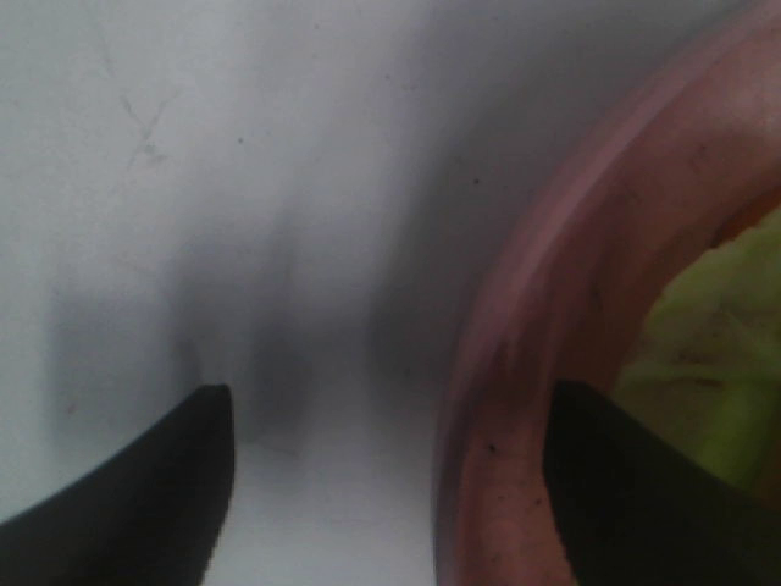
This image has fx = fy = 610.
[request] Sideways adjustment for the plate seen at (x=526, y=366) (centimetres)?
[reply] right: 2.9 centimetres
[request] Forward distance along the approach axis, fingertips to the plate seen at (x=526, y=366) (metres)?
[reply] 0.012 metres
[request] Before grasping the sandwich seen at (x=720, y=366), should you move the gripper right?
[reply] yes
